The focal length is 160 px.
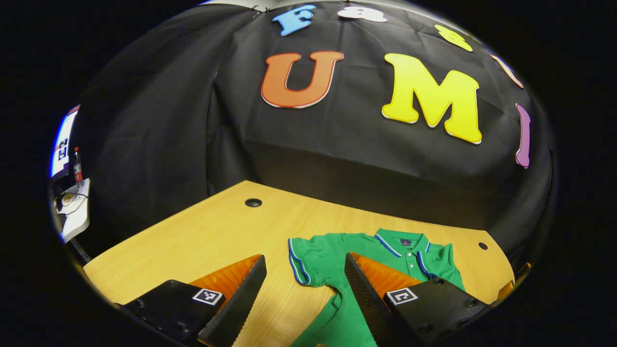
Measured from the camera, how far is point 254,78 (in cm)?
46.7

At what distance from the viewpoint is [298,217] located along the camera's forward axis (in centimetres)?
40.2

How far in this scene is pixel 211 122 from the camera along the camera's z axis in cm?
54.3

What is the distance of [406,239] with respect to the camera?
30.8 cm

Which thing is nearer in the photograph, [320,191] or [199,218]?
[199,218]

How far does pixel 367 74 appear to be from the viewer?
0.356 meters

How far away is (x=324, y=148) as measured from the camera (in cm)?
45.3

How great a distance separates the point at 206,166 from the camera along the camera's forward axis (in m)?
0.638

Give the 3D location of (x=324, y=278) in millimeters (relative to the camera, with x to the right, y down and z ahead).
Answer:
(29, 201, 211)

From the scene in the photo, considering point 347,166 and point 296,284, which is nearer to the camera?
point 296,284

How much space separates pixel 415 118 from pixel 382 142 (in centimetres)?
14.0

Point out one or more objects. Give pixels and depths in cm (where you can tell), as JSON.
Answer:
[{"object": "green polo shirt", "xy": [332, 248], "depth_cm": 28.5}, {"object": "side table", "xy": [72, 212]}, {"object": "wooden table", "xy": [207, 231], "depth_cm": 28.2}]

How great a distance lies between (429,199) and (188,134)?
0.989 meters

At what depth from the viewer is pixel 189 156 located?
55.4 centimetres

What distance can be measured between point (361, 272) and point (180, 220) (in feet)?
1.370

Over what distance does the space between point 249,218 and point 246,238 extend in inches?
3.07

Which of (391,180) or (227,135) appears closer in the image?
(391,180)

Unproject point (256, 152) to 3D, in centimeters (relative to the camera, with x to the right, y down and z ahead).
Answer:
(-18.4, -9.7, 53.0)
